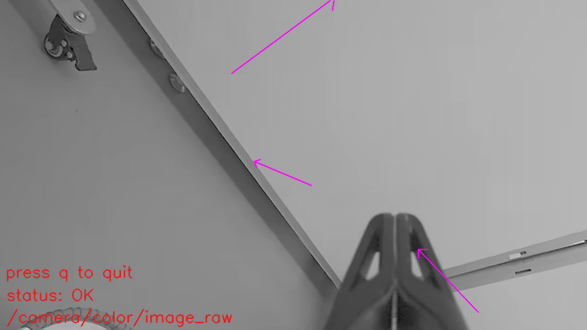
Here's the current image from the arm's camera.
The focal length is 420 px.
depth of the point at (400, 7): 62 centimetres
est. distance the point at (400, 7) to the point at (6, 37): 52 centimetres
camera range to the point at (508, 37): 60 centimetres
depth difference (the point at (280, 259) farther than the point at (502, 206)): 17 centimetres
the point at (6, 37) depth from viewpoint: 62 centimetres
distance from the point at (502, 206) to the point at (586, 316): 40 centimetres
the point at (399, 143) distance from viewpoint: 74 centimetres
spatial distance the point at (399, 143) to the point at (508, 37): 25 centimetres
